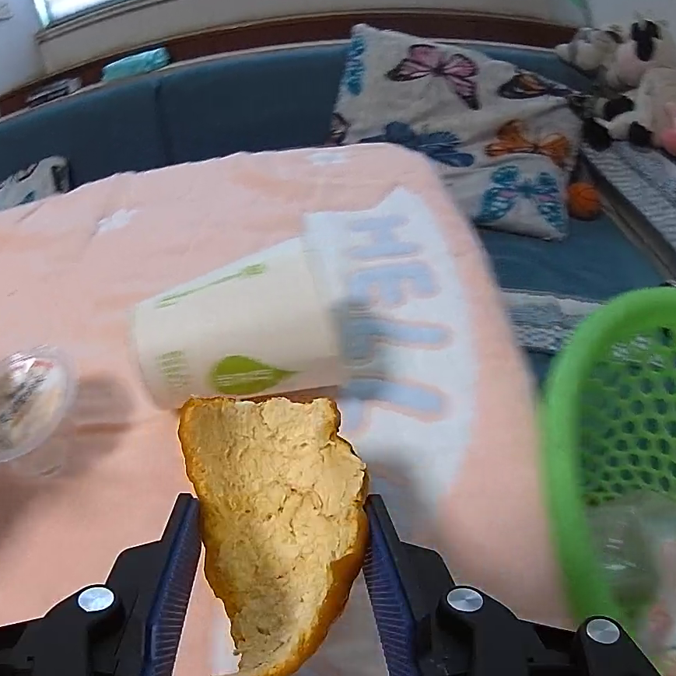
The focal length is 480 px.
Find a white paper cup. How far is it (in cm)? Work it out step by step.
Position in the image: (236, 344)
Edges: (143, 382), (330, 305)
Size in the image = √((330 − 143)² + (382 − 305)²) = 202 px
Actual size ≈ 8.4 cm
Depth = focal length × actual size ÷ size in the image = 480 × 8.4 ÷ 202 = 20.0 cm
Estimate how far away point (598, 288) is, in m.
0.712
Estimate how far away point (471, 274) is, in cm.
27.4
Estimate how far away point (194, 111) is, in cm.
107.2
